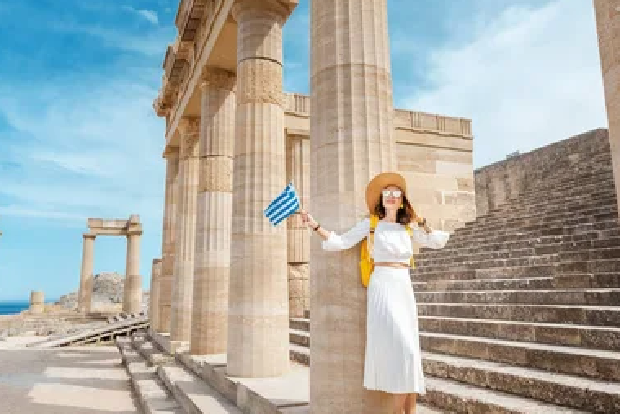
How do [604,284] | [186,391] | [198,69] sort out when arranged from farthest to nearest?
[198,69] → [186,391] → [604,284]

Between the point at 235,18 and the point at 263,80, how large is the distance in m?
1.61

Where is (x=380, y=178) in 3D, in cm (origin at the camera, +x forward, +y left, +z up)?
(421, -61, 25)

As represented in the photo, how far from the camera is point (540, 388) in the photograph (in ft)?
14.4

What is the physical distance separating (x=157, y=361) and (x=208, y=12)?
8.07 metres

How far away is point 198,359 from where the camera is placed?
918cm

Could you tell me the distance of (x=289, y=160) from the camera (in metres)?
15.3

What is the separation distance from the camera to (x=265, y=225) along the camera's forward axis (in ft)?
25.6

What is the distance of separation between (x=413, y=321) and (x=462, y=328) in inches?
126

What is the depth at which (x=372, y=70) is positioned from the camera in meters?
4.74

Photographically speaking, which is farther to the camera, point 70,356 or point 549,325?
point 70,356

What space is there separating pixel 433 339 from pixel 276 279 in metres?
2.51

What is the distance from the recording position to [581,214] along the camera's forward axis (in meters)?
9.54

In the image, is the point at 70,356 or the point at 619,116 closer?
the point at 619,116

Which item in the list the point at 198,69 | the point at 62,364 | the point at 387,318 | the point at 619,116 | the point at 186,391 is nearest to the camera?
the point at 619,116

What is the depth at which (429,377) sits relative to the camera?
5652mm

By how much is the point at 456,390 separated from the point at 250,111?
5.34m

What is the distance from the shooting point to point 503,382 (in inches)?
188

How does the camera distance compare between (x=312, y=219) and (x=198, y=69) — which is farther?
(x=198, y=69)

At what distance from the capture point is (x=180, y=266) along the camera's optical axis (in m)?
12.7

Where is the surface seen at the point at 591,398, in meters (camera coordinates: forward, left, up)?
(3.95, -2.17, -1.48)

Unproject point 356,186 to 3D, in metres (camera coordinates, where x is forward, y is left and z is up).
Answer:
(4.46, -0.42, 0.19)

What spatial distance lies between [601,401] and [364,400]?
5.86 ft
